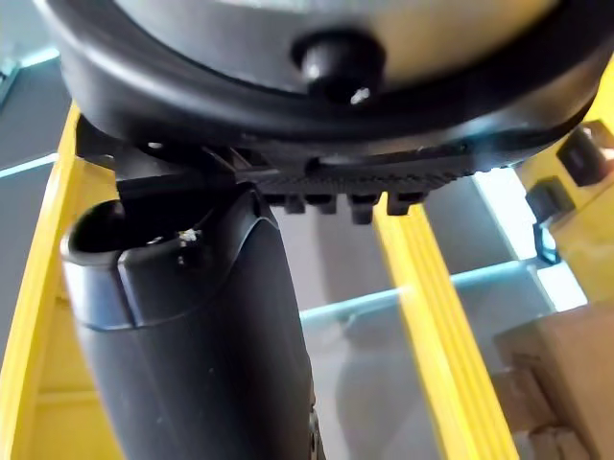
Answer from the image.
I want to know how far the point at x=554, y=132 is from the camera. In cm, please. Somewhere near 6.4 cm.
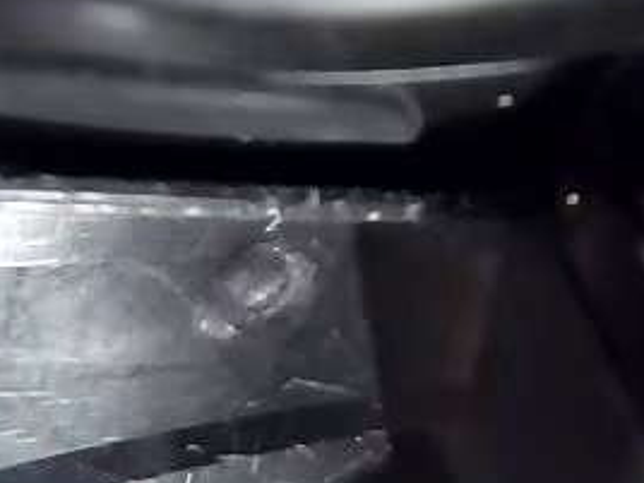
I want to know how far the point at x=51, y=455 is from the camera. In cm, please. Somewhere near 9.0 cm.
